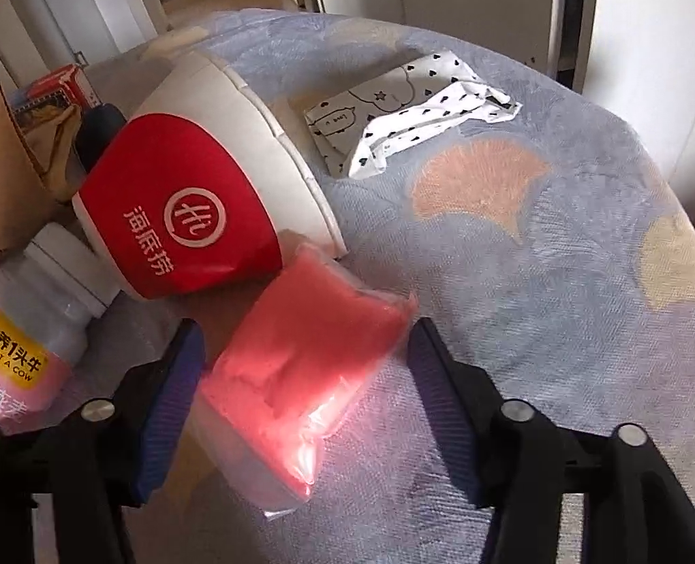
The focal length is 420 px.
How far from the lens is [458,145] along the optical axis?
0.556ft

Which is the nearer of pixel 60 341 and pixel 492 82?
pixel 60 341

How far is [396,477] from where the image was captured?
0.112 m

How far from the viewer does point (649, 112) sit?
1.504 feet

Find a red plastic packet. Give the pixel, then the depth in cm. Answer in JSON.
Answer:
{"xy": [304, 370], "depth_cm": 11.0}

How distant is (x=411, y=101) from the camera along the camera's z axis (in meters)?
0.187

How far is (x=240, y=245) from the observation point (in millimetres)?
130

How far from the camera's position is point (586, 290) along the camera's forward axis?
129 millimetres

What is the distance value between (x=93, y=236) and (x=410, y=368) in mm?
108

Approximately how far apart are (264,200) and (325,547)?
108 millimetres

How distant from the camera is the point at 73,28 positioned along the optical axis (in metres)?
1.475

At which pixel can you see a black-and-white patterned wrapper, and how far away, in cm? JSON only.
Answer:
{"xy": [406, 111], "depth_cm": 15.6}

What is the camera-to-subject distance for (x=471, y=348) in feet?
0.420

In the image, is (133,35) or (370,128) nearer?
(370,128)

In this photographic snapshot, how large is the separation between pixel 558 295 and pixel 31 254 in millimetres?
183

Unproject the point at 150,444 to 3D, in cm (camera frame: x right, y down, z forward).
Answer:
(-3.9, 3.5, 7.5)

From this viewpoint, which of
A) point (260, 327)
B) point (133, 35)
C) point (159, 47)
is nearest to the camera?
point (260, 327)

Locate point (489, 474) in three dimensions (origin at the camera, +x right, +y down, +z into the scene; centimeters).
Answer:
(2.7, 3.7, 7.2)

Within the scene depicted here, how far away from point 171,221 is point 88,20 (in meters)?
2.222
